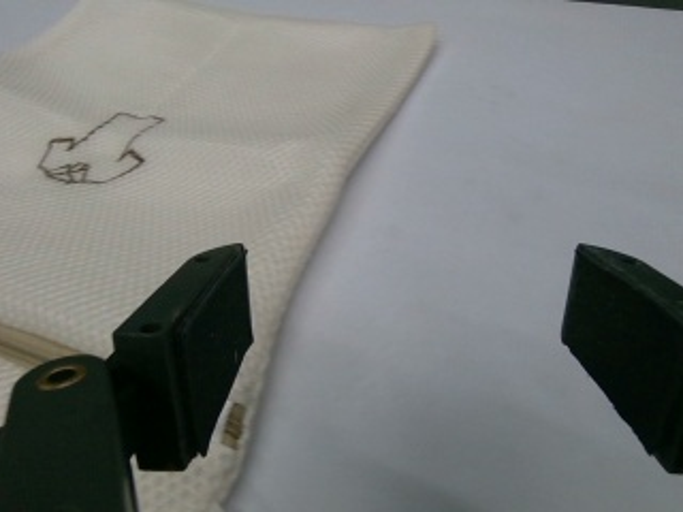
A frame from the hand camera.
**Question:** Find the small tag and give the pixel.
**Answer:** (x=233, y=423)

